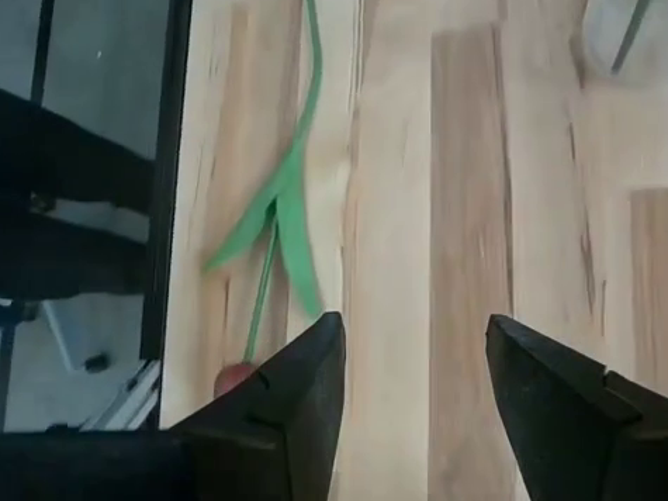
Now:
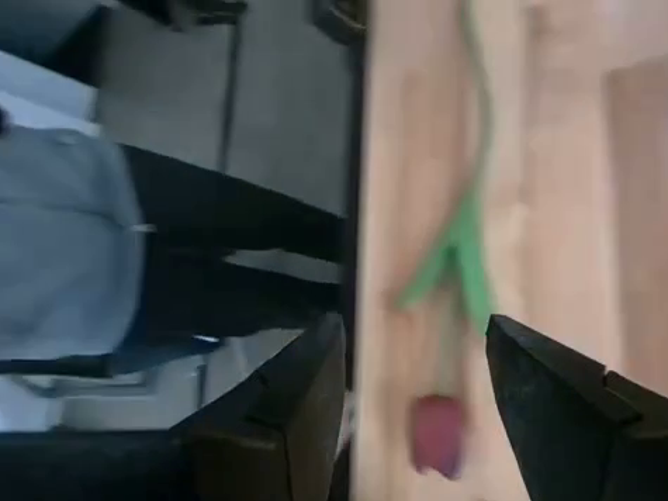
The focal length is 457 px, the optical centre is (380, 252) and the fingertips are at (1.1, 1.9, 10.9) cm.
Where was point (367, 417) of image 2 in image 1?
[174, 385]
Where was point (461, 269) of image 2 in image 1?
[277, 227]
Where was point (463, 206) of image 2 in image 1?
[287, 158]
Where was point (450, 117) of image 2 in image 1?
[279, 59]
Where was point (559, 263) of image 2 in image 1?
[378, 225]
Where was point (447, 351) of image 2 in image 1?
[261, 315]
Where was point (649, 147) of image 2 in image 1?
[466, 111]
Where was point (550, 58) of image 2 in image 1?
[382, 10]
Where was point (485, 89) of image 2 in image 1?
[316, 32]
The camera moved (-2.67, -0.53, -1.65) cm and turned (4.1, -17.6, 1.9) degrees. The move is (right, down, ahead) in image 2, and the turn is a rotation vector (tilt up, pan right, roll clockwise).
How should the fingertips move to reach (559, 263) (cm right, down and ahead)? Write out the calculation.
In image 1: (378, 225)
Lens distortion: small
With the camera's turn undone = (378, 225) rotated by (-4.1, 17.6, -1.9) degrees = (522, 255)
Parallax in x = 522 − 559 = -37 px
Pixels from centre = 522 − 380 = 142 px
Depth = (focal length × move right − pixels from centre × move ahead) / parallax = (457 × (-2.67) − 142 × (-1.65)) / (-37) = (-1220.19 − (-234.3)) / (-37) = -985.89 / (-37) = 26.6 cm
Right of the camera = (x − centre x) × depth / focal length = (559 − 380) × 26.6 / 457 = 10.4 cm
Down from the camera = (y − centre y) × depth / focal length = (263 − 252) × 26.6 / 457 = 0.6 cm
Offset = (right, down, depth) − fingertips = (10.4, 0.6, 26.6) − (1.1, 1.9, 10.9) = (9.3, -1.3, 15.7) cm
Between the fingers? no
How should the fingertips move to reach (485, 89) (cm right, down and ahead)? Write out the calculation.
In image 1: (316, 32)
Lens distortion: small
With the camera's turn undone = (316, 32) rotated by (-4.1, 17.6, -1.9) degrees = (451, 71)
Parallax in x = 451 − 485 = -34 px
Pixels from centre = 451 − 380 = 71 px
Depth = (focal length × move right − pixels from centre × move ahead) / parallax = (457 × (-2.67) − 71 × (-1.65)) / (-34) = (-1220.19 − (-117.15)) / (-34) = -1103.04 / (-34) = 32.4 cm
Right of the camera ≈ 7.5 cm
Down from the camera ≈ -11.7 cm
Offset = (right, down, depth) − fingertips = (7.5, -11.7, 32.4) − (1.1, 1.9, 10.9) = (6.4, -13.6, 21.5) cm
Between the fingers? no
